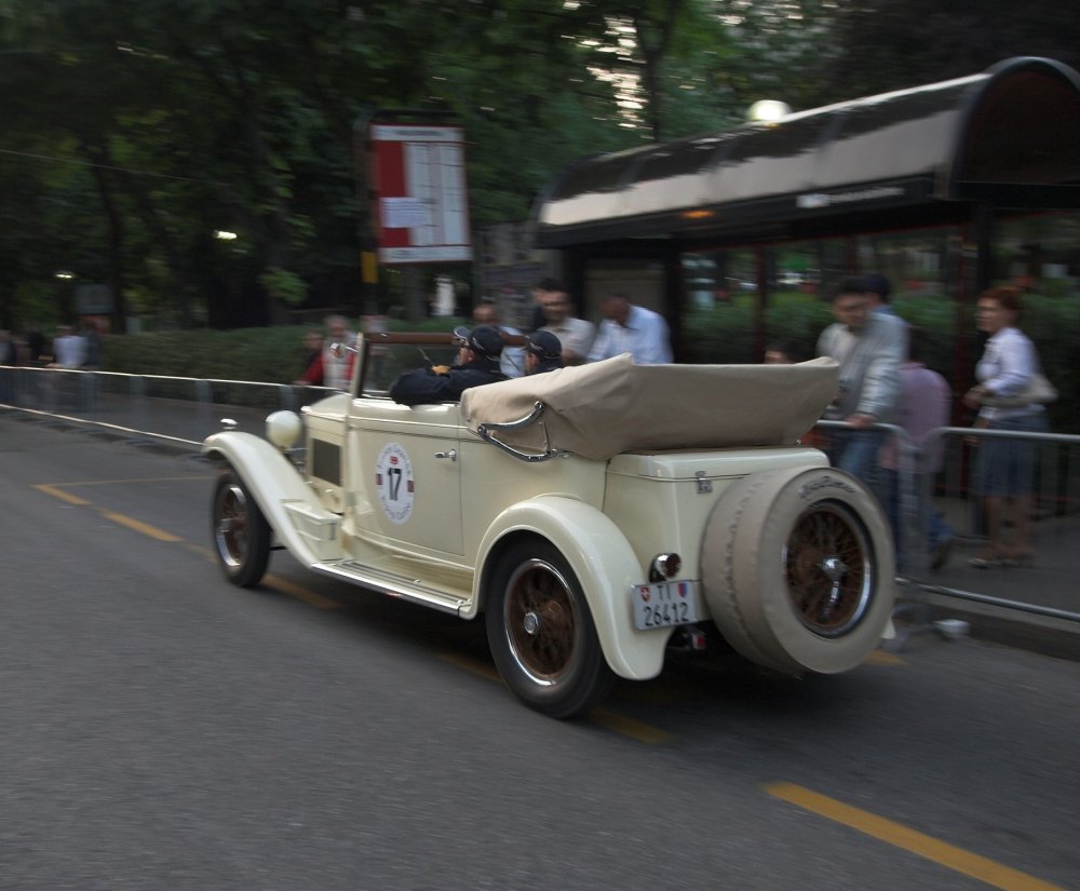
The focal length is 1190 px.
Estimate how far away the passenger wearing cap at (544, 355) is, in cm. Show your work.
Opposite edges: (542, 329), (542, 373)
Physical size: about 21.4 cm
Size in the image = 373 - 329 = 44 px
Distance = focal length * physical size / size in the image = 1190 * 21.4 / 44 = 578.8 cm
